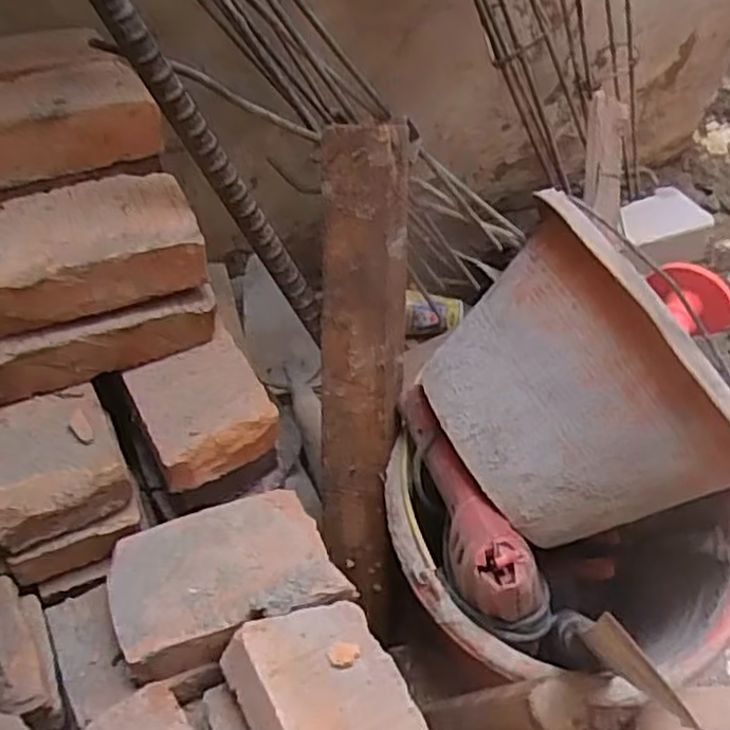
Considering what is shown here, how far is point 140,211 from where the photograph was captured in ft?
1.745

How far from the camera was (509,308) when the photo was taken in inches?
20.27

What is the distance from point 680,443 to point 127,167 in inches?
17.01

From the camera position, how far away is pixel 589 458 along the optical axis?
47.1cm

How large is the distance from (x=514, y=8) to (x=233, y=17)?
43.5 centimetres

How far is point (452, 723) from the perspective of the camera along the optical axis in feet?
1.751

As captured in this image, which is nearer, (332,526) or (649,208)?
(332,526)

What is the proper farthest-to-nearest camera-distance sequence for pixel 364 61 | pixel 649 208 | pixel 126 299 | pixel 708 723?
1. pixel 649 208
2. pixel 364 61
3. pixel 708 723
4. pixel 126 299

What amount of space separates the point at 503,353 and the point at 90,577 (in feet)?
1.112

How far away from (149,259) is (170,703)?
283 mm

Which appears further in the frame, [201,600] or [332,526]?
[332,526]

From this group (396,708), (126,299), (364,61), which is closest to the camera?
(396,708)

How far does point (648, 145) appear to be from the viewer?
121.1 cm

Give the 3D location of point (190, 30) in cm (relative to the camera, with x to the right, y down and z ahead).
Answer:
(-16.4, -31.5, 69.9)

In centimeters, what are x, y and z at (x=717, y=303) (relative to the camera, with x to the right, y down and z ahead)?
(30.5, -5.3, 64.3)

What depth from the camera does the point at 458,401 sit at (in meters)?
0.513

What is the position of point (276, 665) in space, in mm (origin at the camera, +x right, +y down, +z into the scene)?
(-53, 180, 444)

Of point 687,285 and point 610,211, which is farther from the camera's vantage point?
point 610,211

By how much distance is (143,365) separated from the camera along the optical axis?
1.830ft

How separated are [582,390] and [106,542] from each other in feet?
1.144

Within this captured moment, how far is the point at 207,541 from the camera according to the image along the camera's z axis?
516mm

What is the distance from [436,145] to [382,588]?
592 millimetres

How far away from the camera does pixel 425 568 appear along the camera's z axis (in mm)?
526
